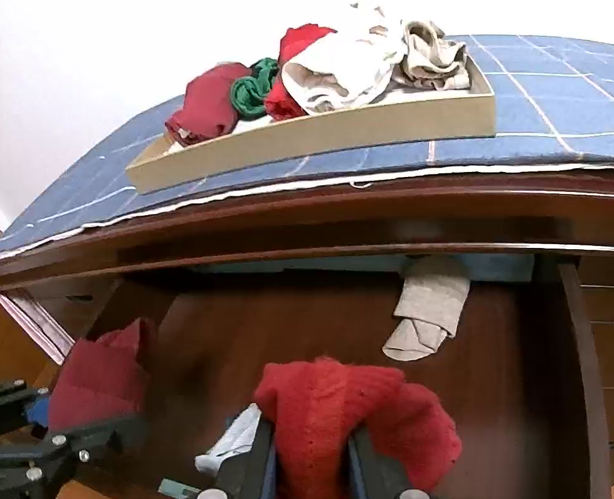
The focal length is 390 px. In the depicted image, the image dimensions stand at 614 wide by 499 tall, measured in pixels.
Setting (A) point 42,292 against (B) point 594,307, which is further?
(A) point 42,292

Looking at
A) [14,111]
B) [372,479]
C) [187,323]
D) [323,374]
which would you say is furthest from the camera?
[14,111]

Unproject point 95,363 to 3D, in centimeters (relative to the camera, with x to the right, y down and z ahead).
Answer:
(-11.2, 5.5, 17.3)

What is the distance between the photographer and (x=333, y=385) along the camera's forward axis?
98 mm

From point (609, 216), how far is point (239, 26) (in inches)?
29.49

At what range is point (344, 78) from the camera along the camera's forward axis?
286 mm

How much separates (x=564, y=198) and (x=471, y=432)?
17.3 centimetres

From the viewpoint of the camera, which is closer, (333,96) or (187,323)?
(333,96)

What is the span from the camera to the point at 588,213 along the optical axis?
7.18 inches

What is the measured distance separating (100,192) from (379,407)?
0.426 meters

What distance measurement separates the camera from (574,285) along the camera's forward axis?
0.212 m

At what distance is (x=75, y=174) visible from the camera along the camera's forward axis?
0.590m

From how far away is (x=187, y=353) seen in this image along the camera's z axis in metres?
0.390

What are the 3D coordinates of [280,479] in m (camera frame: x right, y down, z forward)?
(-0.008, 0.063, 0.092)

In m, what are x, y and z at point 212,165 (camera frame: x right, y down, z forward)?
(-0.076, -0.071, 0.306)

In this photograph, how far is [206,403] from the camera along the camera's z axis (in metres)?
0.330

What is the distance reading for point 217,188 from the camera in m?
0.282

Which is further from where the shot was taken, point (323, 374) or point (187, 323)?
point (187, 323)

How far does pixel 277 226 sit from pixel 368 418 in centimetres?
18.0

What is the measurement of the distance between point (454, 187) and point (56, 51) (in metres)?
1.094

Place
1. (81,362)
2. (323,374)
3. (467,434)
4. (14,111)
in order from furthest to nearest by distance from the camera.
(14,111)
(467,434)
(81,362)
(323,374)

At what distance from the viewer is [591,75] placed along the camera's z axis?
0.320 metres

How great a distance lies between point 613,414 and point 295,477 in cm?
50.2
